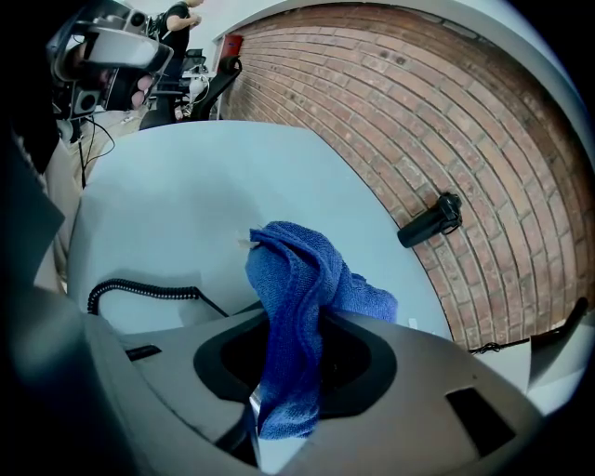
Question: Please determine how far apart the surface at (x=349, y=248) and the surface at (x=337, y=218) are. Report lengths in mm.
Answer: 74 millimeters

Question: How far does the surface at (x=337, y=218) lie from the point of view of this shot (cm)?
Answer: 31.2 centimeters

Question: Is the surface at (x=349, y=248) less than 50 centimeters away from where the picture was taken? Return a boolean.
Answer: true

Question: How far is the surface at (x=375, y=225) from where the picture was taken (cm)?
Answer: 36.9 centimeters

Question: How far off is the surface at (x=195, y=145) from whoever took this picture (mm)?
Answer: 256 millimeters

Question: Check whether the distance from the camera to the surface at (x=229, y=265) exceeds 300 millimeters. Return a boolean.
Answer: false

